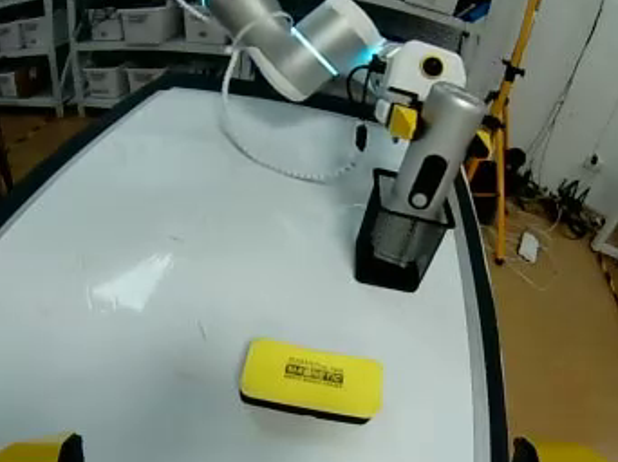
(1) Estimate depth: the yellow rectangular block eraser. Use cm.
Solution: Approximately 28.6cm.
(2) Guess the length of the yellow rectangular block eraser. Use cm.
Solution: About 11.0cm, I think.
